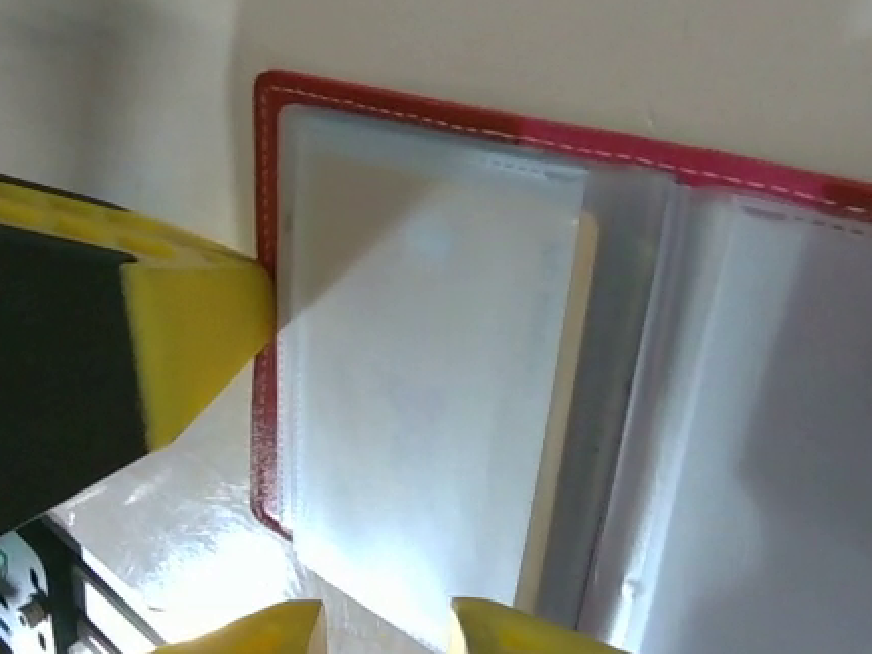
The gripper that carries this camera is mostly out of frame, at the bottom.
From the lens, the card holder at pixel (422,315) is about 13.8 cm away.
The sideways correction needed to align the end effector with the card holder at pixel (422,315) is 0.6 cm to the right.
